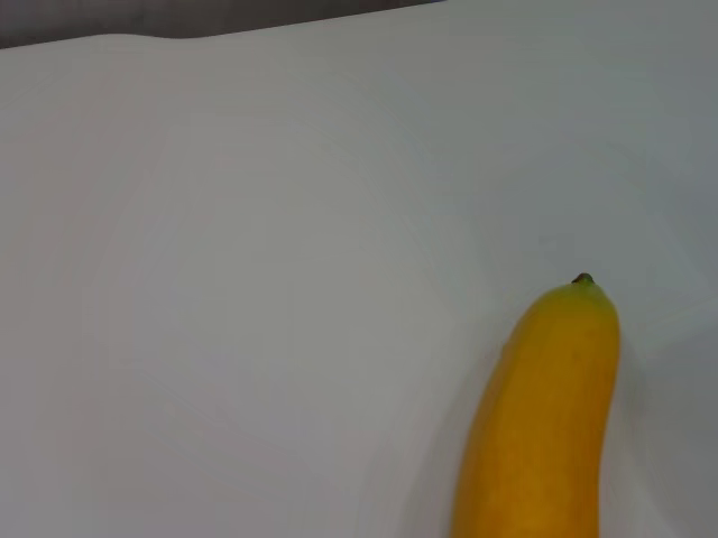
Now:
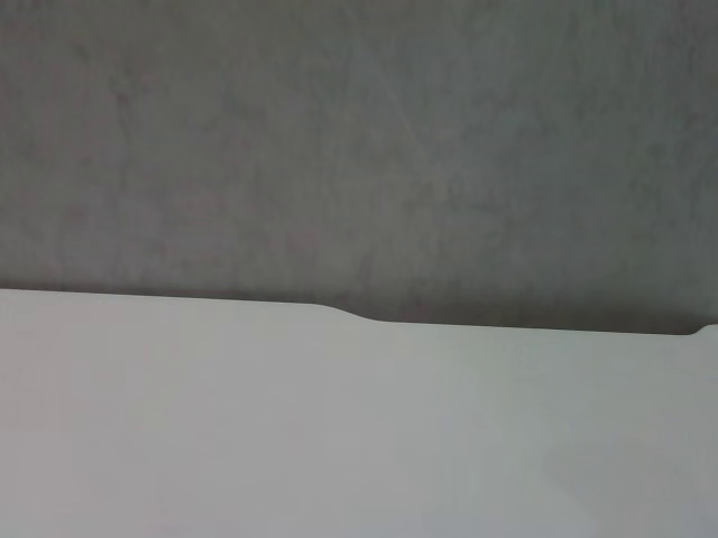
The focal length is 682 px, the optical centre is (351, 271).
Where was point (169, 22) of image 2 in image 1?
out of view
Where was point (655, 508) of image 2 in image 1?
[568, 183]
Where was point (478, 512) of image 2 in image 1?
[337, 241]
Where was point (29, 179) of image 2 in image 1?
out of view
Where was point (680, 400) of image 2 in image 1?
[603, 43]
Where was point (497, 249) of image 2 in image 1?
out of view
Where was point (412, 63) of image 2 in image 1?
out of view
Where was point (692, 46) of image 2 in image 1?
out of view
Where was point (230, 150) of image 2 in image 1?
out of view
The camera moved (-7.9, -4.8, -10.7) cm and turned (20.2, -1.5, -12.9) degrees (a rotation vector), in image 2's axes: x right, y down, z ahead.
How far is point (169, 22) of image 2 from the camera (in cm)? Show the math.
Match in image 1: out of view, so can't triangulate
Depth by eye ≈ 41.0 cm
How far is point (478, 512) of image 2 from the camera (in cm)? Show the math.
Match in image 1: (337, 241)
Lens distortion: small
Corrected for the turn = (337, 241) rotated by (-20.2, 1.5, 12.9) degrees = (334, 486)
Disparity in x = 334 - 478 = -144 px
Pixels from centre = 334 - 351 = -17 px
Depth = (focal length · move right - pixels from centre · move ahead) / disparity = (682 · (-7.9) - (-17) · (-10.7)) / (-144) = (-5387.8 - 181.9) / (-144) = -5569.7 / (-144) = 38.7 cm
